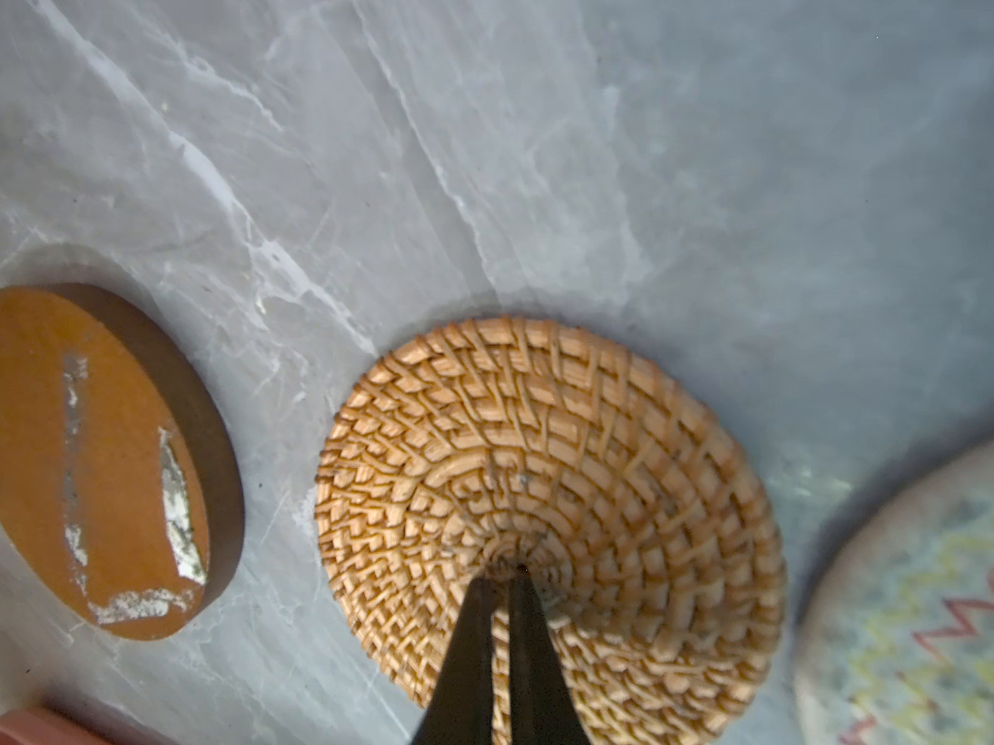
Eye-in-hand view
Q: Which is the closer one to the gripper tips, the rattan coaster located at (538, 452) or the cream woven coaster located at (989, 581)?
A: rattan coaster
